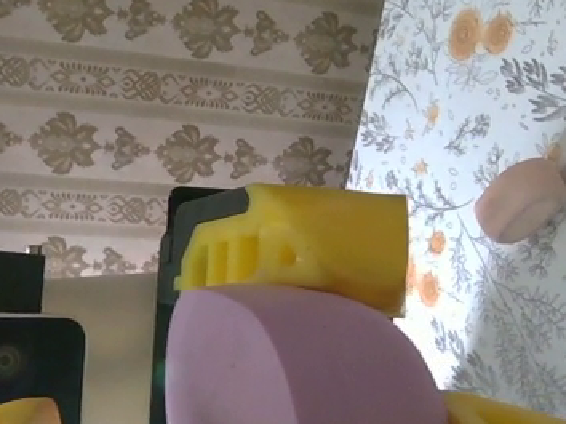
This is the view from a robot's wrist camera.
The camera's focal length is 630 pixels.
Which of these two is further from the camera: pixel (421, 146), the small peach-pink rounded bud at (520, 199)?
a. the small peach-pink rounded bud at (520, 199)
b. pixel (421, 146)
b. pixel (421, 146)
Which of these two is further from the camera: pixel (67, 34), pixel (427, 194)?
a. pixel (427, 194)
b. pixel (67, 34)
b. pixel (67, 34)
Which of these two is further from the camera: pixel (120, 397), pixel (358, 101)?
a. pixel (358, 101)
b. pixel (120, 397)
a. pixel (358, 101)
